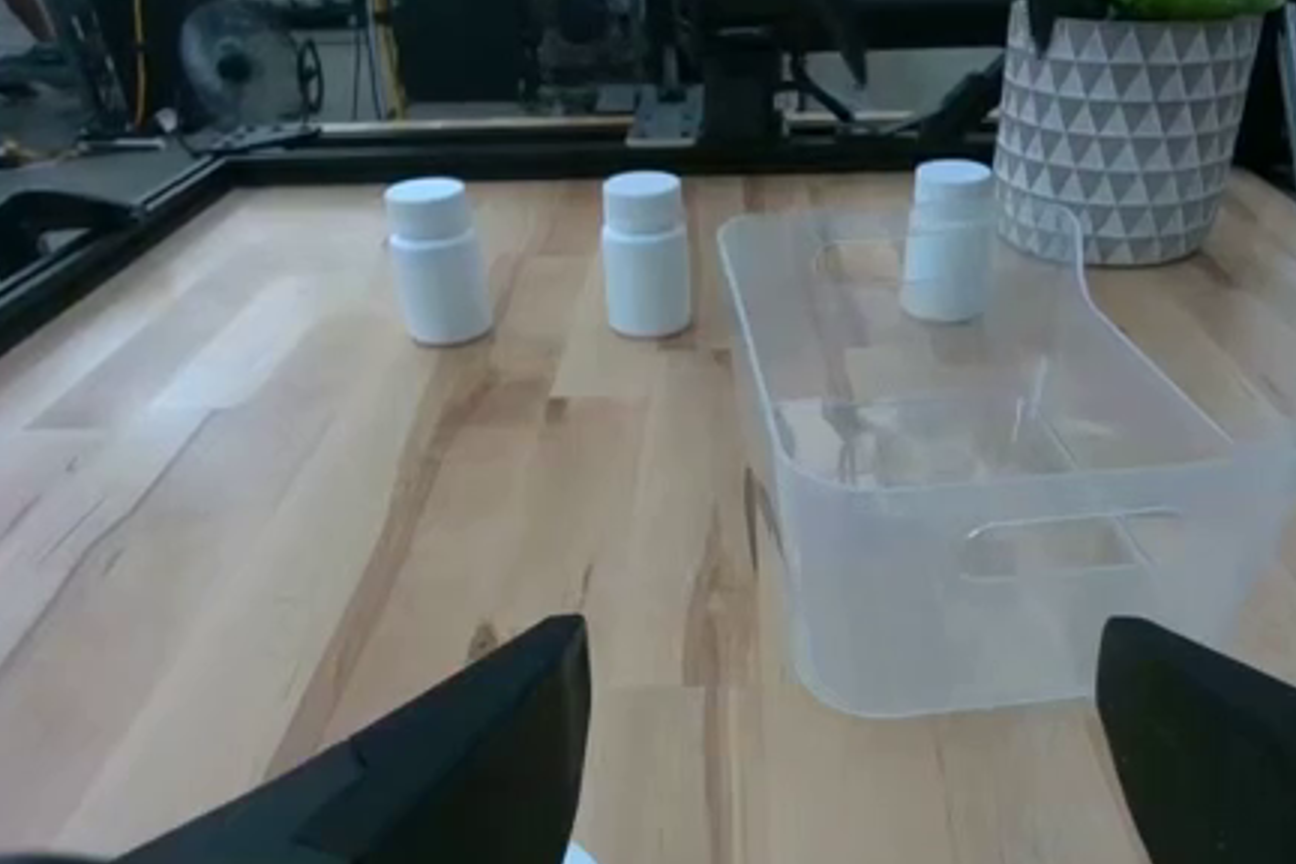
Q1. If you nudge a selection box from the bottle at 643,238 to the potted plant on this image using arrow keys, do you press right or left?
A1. right

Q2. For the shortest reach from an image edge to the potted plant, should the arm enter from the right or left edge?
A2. right

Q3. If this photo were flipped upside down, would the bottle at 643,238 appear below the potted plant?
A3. no

